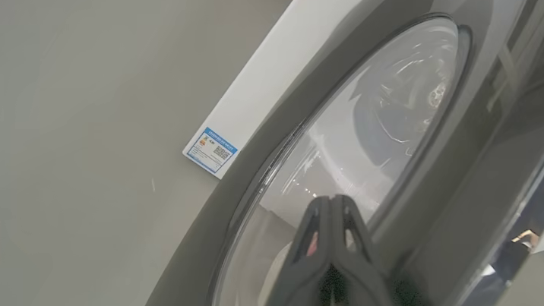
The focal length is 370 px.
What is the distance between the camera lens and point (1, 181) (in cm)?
65.9

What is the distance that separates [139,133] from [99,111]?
84mm

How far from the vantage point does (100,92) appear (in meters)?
0.821

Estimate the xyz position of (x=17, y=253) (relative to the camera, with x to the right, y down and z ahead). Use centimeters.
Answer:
(-39.1, 15.8, 61.7)

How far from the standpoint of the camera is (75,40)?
85.0cm

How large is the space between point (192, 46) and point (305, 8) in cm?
57.6

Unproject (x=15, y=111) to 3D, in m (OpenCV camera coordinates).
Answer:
(-0.452, -0.072, 0.724)

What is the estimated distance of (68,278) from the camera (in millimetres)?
631

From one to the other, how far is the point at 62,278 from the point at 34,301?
47 millimetres

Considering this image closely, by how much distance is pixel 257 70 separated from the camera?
583 mm

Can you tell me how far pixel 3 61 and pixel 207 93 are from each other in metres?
0.391

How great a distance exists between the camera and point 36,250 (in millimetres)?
631

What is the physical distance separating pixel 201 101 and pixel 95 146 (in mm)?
264

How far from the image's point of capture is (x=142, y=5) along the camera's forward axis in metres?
0.983

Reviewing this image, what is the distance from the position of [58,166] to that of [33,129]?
0.269ft

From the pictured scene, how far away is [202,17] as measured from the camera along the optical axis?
3.507 feet

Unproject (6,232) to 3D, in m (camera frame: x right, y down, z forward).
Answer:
(-0.410, 0.126, 0.625)

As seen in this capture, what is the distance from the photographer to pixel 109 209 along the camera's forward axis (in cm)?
71.5
